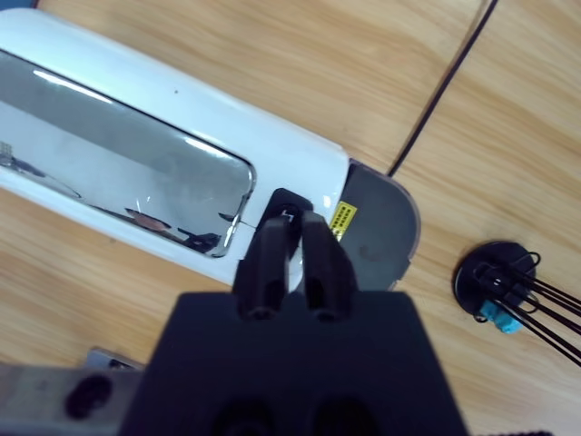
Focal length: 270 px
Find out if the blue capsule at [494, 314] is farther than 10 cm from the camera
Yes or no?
Yes
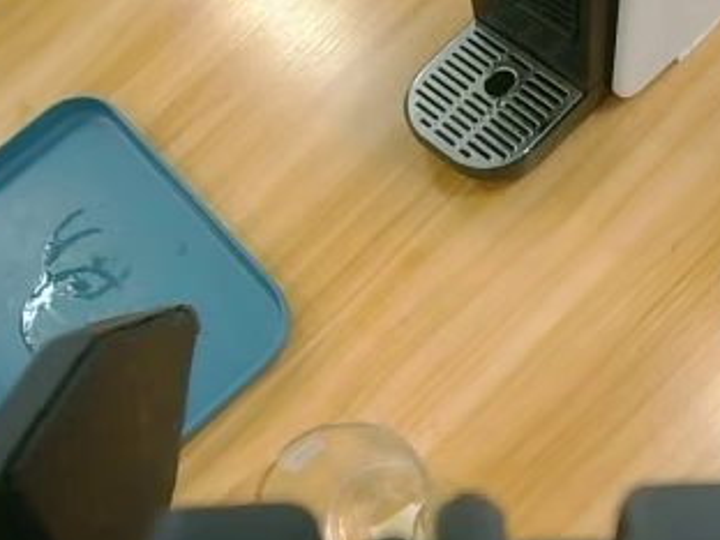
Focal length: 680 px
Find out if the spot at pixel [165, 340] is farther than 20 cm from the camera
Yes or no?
No
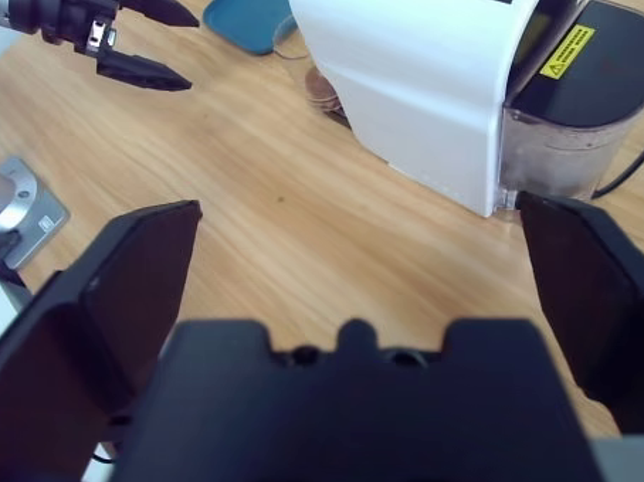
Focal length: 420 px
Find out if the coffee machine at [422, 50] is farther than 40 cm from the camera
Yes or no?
No
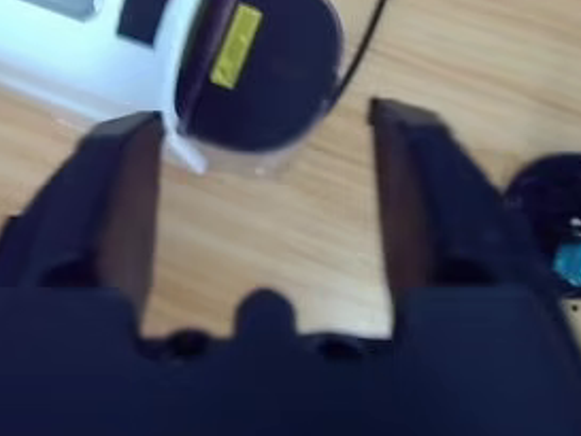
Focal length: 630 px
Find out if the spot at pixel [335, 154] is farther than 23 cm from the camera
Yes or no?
Yes
